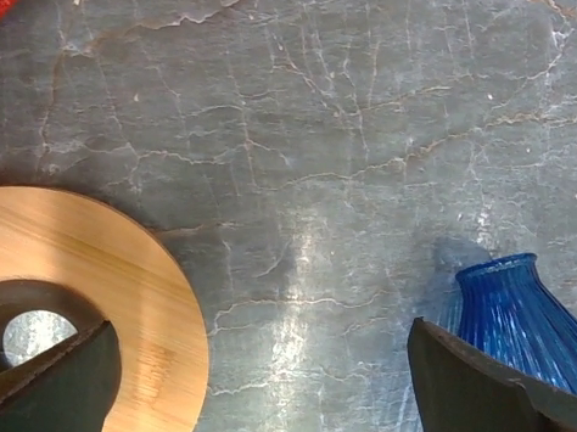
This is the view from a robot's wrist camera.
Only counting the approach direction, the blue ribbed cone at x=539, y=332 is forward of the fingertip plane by 0.9 inches.
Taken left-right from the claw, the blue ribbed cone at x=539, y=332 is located 4.1 inches to the right.
